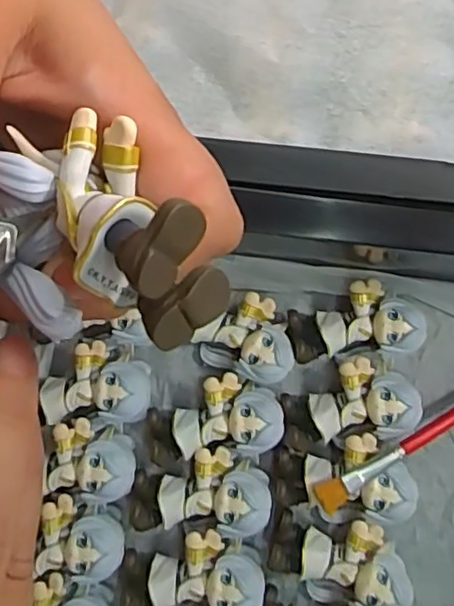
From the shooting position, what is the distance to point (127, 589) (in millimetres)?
298

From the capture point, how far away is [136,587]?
30.0 centimetres

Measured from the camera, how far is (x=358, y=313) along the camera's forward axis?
0.292 metres

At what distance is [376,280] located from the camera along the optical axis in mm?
296

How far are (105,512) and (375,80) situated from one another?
241 mm

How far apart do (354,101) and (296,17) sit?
52 millimetres

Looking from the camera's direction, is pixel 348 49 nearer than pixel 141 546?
Yes

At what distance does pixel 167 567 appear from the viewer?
29.8cm

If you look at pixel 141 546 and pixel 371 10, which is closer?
pixel 371 10

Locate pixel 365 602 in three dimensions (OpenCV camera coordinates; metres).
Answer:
(0.059, 0.125, 0.287)

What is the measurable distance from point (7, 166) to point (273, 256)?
0.609ft

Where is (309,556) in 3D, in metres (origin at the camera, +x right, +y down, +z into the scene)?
(0.036, 0.109, 0.293)

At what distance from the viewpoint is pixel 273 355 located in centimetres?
29.0

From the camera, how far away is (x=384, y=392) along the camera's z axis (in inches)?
11.46

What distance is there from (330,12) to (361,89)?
0.137 feet

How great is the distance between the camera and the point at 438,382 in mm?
315

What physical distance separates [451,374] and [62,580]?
20.7cm

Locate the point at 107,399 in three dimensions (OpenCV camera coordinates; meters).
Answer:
(-0.055, 0.042, 0.287)

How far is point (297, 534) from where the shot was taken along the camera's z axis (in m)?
0.307
